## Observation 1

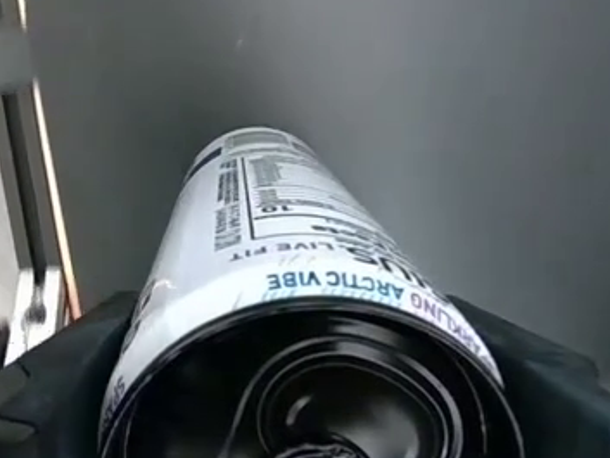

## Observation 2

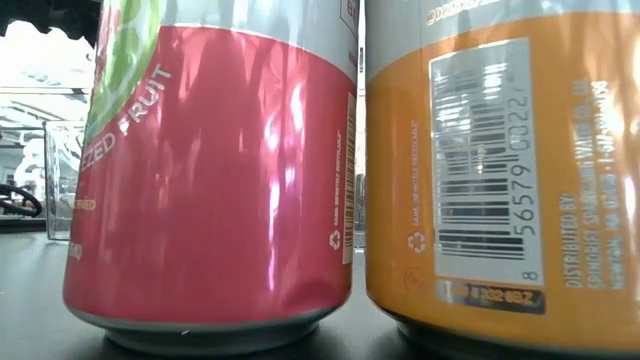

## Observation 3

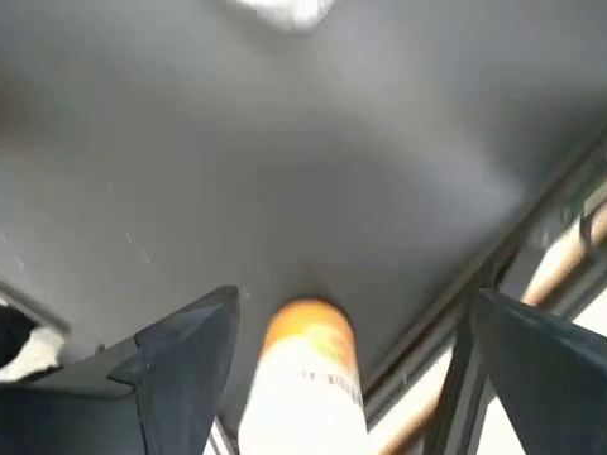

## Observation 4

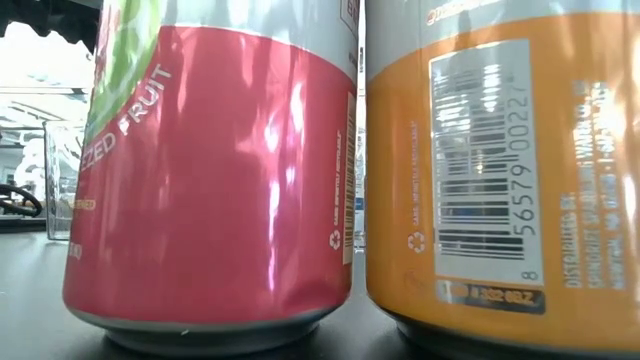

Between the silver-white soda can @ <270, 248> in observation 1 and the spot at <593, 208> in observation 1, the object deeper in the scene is the spot at <593, 208> in observation 1.
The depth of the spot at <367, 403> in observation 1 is three inches.
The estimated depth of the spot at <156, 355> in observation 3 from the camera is three inches.
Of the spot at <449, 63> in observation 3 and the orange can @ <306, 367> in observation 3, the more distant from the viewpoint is the spot at <449, 63> in observation 3.
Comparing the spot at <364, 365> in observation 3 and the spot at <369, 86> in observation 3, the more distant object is the spot at <364, 365> in observation 3.
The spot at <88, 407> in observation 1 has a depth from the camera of three inches.
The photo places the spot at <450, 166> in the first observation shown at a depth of ten inches.
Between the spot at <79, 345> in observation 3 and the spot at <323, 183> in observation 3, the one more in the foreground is the spot at <323, 183> in observation 3.
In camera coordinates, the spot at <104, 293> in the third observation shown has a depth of thirteen inches.
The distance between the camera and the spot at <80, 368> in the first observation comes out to three inches.
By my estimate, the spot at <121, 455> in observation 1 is three inches from the camera.
